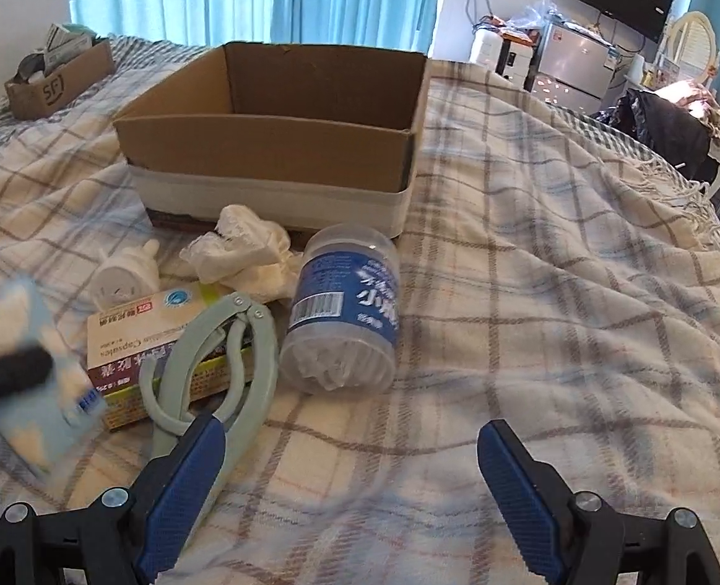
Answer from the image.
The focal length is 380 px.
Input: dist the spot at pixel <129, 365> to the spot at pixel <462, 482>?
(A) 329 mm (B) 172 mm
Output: (B) 172 mm
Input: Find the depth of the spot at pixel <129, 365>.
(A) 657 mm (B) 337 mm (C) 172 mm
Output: (C) 172 mm
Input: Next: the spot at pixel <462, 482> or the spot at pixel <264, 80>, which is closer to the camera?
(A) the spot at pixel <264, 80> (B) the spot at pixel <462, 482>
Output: (B) the spot at pixel <462, 482>
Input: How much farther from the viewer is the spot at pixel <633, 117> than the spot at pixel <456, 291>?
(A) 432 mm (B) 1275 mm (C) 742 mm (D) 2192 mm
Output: (C) 742 mm
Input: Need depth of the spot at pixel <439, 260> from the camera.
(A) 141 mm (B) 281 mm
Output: (B) 281 mm
